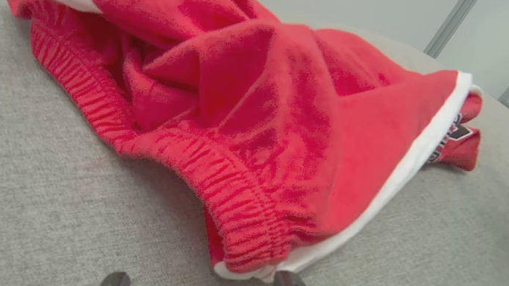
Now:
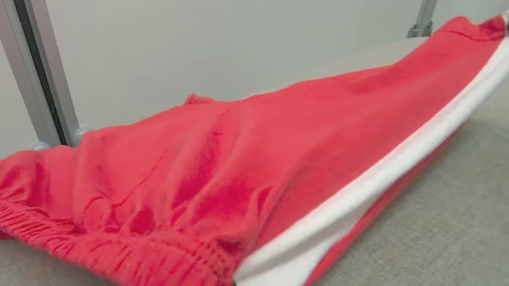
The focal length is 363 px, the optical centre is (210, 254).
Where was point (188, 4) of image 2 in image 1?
out of view
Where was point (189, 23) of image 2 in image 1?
out of view
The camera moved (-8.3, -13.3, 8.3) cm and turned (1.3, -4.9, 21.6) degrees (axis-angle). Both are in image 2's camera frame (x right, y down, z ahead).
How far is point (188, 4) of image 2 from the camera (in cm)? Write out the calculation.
Same point in image 1: out of view, so can't triangulate
Depth ≈ 55.9 cm
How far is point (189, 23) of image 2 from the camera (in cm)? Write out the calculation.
Same point in image 1: out of view, so can't triangulate
Depth ≈ 57.9 cm
